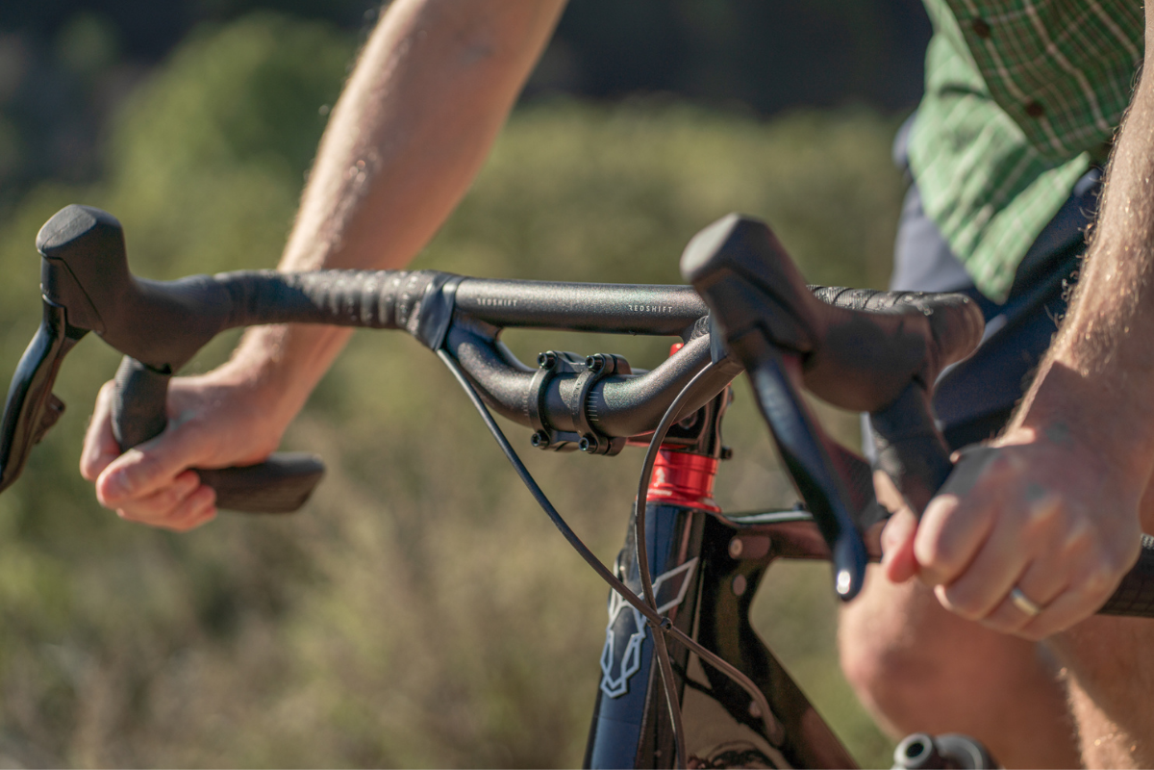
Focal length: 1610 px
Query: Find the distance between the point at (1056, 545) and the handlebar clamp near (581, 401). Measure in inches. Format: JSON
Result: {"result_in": 10.0}
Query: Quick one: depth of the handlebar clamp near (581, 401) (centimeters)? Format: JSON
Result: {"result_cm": 80.9}
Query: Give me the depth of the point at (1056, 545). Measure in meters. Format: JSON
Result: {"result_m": 0.656}
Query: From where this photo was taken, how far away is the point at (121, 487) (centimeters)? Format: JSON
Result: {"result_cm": 102.7}
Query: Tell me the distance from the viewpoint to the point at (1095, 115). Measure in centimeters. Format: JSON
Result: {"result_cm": 108.3}
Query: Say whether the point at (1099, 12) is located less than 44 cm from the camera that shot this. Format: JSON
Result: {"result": false}
